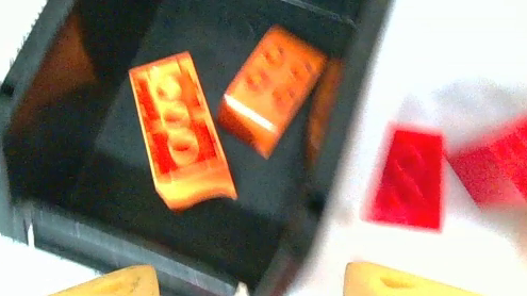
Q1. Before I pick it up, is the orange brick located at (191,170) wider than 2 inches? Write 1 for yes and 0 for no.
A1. 0

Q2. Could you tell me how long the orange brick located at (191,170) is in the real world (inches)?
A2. 2.8 inches

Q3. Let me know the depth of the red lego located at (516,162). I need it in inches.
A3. 7.0 inches

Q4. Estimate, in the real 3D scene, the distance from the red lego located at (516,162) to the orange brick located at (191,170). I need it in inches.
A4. 5.5 inches

